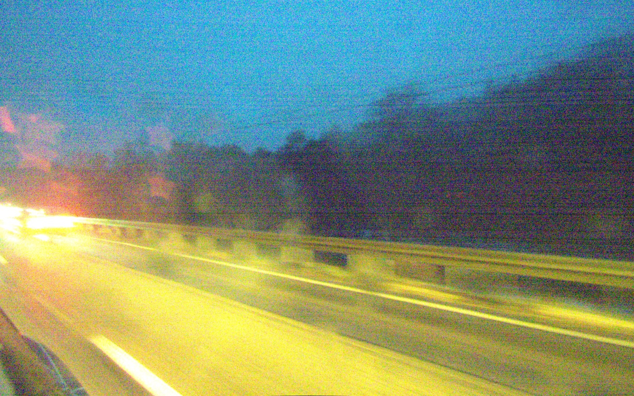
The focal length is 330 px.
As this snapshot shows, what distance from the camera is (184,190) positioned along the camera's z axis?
140 ft

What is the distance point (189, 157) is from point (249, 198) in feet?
130

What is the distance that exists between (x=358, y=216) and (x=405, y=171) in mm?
6714

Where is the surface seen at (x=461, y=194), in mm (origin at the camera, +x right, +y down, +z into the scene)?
(16651, -243, 36777)

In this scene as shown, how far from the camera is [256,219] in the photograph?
48371 millimetres

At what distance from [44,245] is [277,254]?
685 inches

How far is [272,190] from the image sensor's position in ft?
241

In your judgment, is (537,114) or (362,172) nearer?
(537,114)

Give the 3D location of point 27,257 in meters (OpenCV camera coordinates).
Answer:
(-8.04, 1.68, 9.32)

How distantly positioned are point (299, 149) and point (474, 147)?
38510 mm

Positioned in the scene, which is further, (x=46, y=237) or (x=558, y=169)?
(x=558, y=169)

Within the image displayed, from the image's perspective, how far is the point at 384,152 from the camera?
92.3 ft

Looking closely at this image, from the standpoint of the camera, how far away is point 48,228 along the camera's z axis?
458 inches

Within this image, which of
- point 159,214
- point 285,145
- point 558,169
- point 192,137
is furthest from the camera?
point 192,137

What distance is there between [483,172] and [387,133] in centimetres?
876

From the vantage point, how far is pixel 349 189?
34.5 m

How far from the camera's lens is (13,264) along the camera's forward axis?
324 inches

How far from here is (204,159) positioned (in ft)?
255

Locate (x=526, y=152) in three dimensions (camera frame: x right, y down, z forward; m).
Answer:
(14.56, -2.94, 22.34)

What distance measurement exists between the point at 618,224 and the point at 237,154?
59.7 m

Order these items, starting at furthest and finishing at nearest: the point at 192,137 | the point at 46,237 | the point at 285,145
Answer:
the point at 192,137
the point at 285,145
the point at 46,237

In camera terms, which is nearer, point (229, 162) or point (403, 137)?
point (403, 137)

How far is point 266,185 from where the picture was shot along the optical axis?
61.5 m
